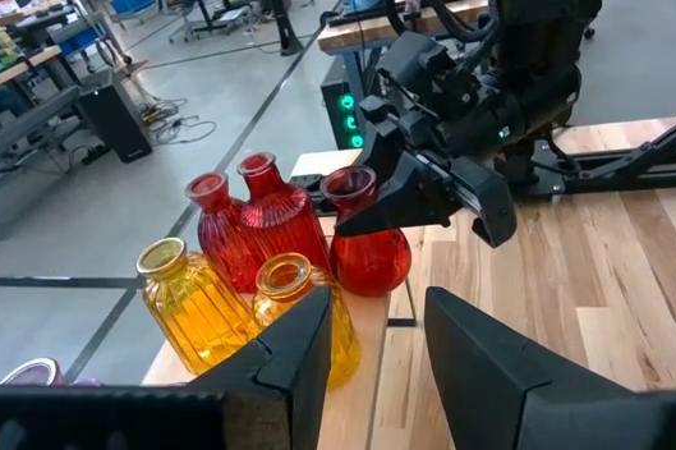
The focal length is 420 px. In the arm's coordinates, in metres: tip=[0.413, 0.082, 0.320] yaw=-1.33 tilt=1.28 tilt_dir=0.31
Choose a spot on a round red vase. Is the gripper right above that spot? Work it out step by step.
Round red vase: at (369, 256)
Going straight down, the gripper lands: below the picture
Offset right in the picture ≈ -0.025 m
Offset up in the picture ≈ 0.173 m
Picture right, in the arm's axes = (cos(yaw), sin(yaw)) = (cos(-1.33), sin(-1.33)) = (0.238, -0.971)
Picture up, in the arm's axes = (-sin(yaw), cos(yaw)) = (0.971, 0.238)
Move = offset right × picture right + offset up × picture up = -0.025 × (0.238, -0.971) + 0.173 × (0.971, 0.238) = (0.162, 0.065) m
Goal = tip + move = (0.413, 0.082) + (0.162, 0.065) = (0.575, 0.147) m
Length of the move = √(0.162² + 0.065²) = 0.175 m
Lined up (within 0.02 m)? 0.175 ≥ 0.02, so no
